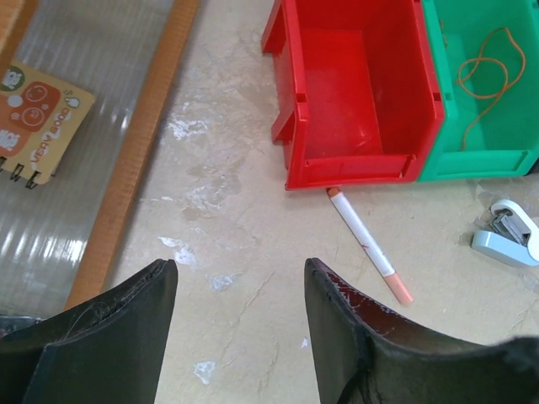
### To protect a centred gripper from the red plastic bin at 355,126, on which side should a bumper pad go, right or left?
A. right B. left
A

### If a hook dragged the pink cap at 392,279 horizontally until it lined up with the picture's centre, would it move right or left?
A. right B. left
B

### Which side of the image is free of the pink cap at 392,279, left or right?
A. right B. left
B

